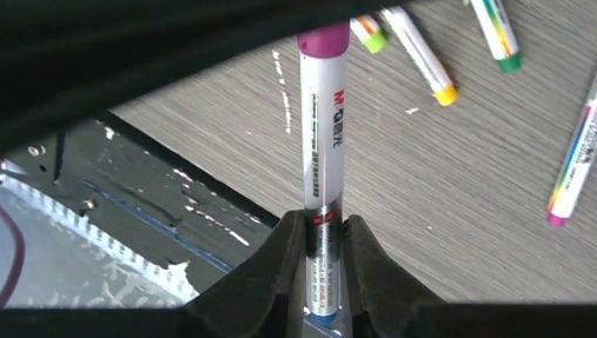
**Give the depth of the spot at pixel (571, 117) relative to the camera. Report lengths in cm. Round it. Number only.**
21

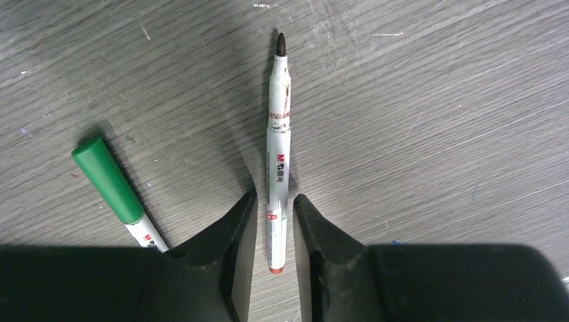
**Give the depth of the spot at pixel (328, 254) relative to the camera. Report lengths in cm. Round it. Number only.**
7

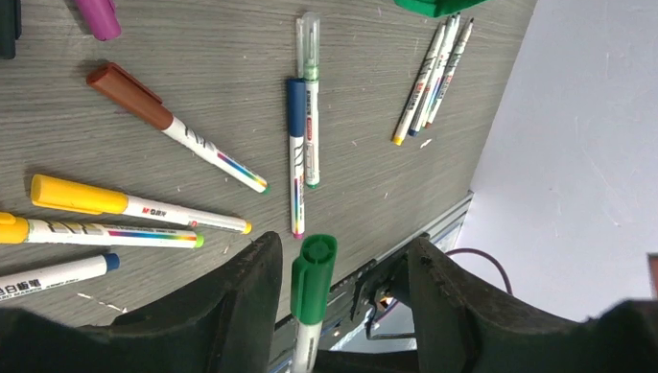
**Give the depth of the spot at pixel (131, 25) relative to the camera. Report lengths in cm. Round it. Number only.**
19

